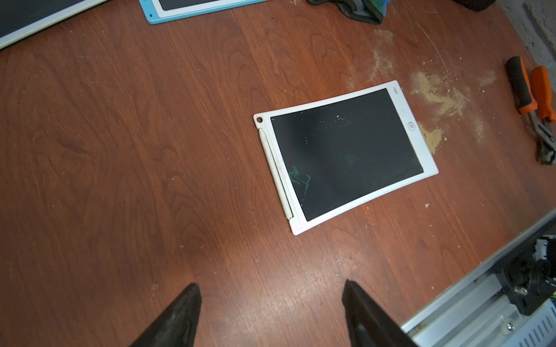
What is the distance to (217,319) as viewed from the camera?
213 millimetres

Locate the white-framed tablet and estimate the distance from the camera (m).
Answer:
(346, 156), 0.278 m

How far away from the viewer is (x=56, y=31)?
241 mm

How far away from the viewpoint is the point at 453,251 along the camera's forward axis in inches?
11.15

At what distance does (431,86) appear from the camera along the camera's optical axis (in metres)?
0.340

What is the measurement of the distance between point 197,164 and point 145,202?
0.227ft

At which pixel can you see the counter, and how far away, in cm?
(120,150), 22.8 cm

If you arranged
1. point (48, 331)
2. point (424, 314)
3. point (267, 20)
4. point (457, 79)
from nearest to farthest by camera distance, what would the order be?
point (48, 331) → point (424, 314) → point (267, 20) → point (457, 79)

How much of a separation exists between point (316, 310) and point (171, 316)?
8.20 inches

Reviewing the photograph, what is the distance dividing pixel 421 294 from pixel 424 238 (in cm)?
7.0

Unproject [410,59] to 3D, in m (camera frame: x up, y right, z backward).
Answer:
(0.197, 0.241, -0.343)

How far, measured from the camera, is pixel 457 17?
0.389m

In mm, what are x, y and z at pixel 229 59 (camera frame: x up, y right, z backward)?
(159, -63, -277)

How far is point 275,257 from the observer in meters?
0.236

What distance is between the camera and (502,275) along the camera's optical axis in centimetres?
28.1

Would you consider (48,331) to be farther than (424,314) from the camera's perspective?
No

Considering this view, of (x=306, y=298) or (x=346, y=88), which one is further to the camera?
(x=346, y=88)

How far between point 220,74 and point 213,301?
0.267 metres

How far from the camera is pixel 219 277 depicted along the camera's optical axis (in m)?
0.221
